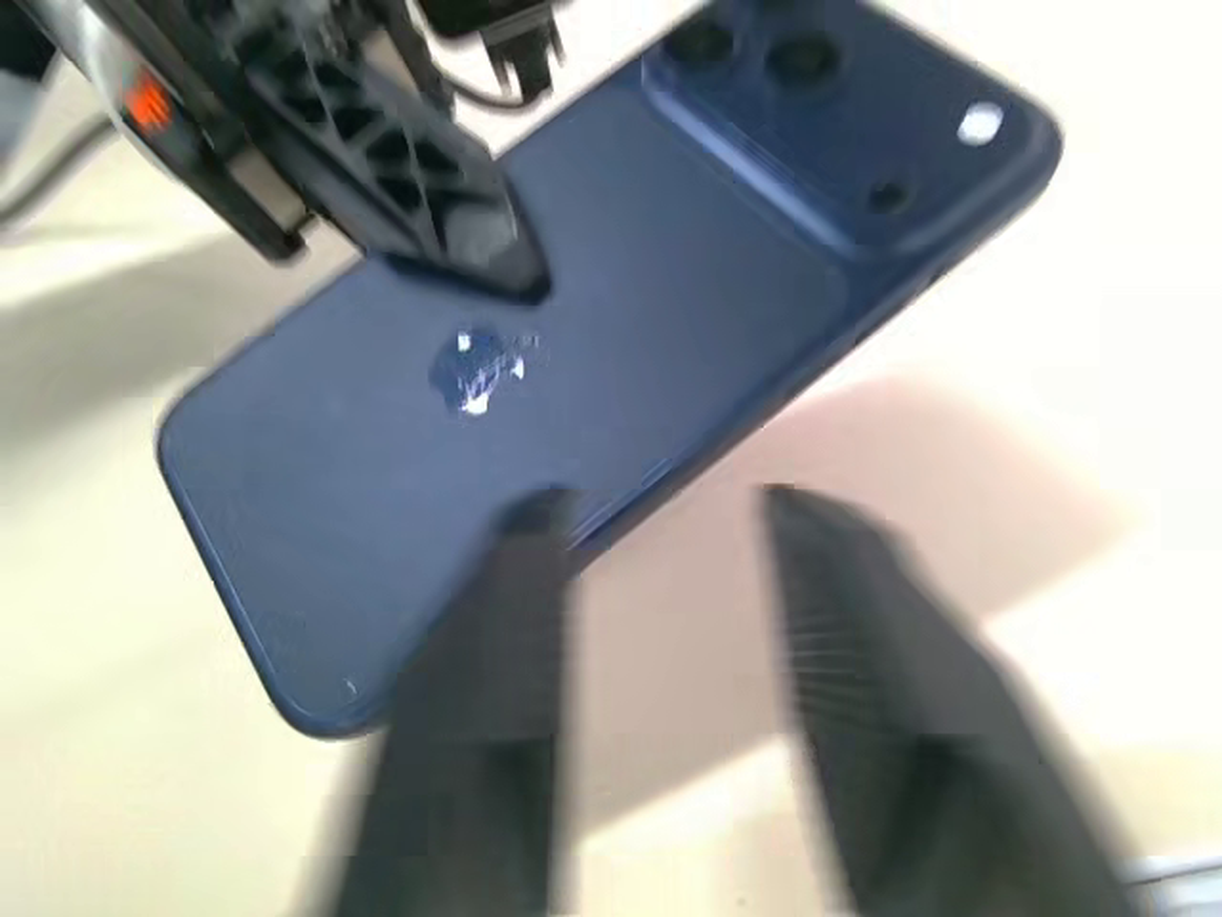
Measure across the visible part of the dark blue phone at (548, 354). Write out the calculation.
Physical span ≈ 15.3 cm
Opposite edges: (224, 597), (950, 54)
Span in the image = √((950 − 224)² + (597 − 54)²) = 907 px
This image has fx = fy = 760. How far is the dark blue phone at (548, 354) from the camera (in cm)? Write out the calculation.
Depth = focal length × physical span ÷ span in the image = 760 × 15.3 ÷ 907 = 12.8 cm
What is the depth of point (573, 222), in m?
0.133
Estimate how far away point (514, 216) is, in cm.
13.6
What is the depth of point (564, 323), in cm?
12.6
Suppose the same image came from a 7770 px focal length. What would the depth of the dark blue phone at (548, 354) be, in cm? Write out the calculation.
Depth = focal length × physical span ÷ span in the image = 7770 × 15.3 ÷ 907 = 131.1 cm
